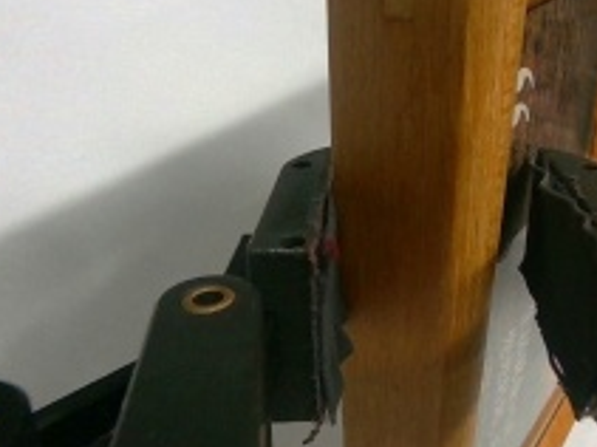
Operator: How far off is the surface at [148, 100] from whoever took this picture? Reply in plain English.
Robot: 24.4 centimeters or so.
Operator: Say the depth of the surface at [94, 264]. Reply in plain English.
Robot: That's 19.9 centimeters.
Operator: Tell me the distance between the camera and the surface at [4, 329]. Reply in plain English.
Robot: Roughly 18.0 centimeters.
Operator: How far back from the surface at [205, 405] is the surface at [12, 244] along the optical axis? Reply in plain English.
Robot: Around 13.7 centimeters deeper.
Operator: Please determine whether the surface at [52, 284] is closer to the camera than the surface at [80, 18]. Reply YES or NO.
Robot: YES.
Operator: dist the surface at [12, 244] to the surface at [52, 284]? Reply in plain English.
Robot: It's about 1.7 centimeters.
